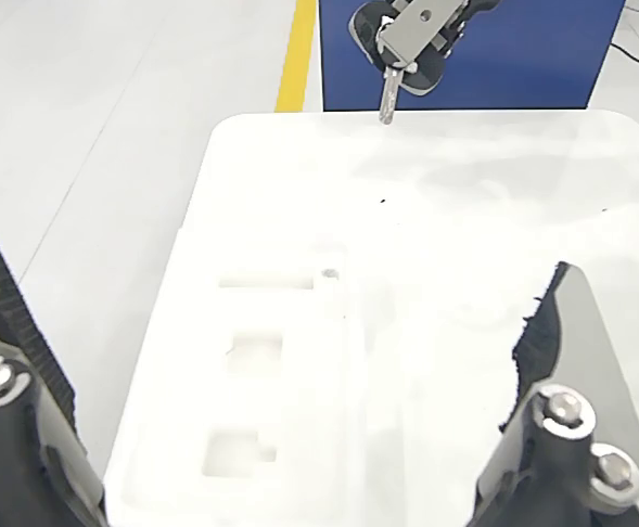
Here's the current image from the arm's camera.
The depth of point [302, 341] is 48.2 centimeters.
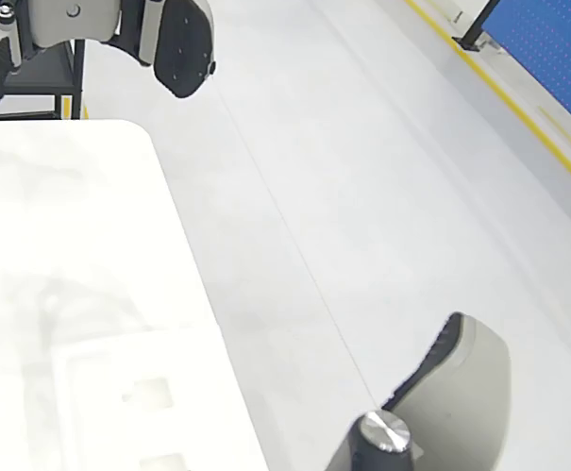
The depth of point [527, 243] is 202.0 centimeters.
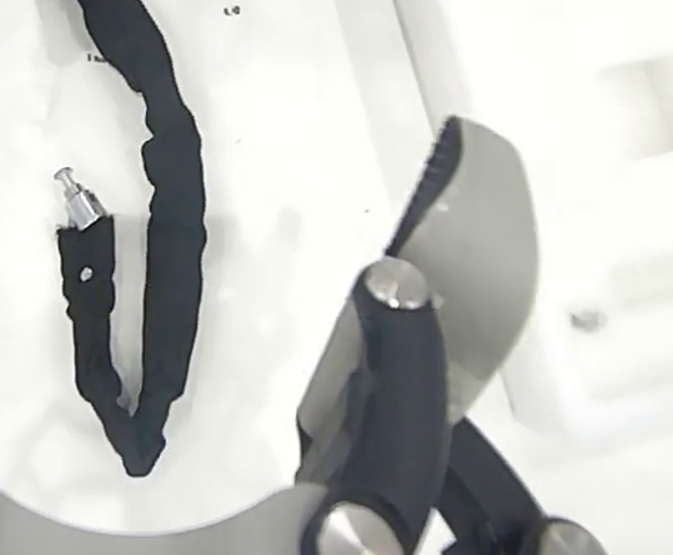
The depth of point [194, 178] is 30.9 centimeters.
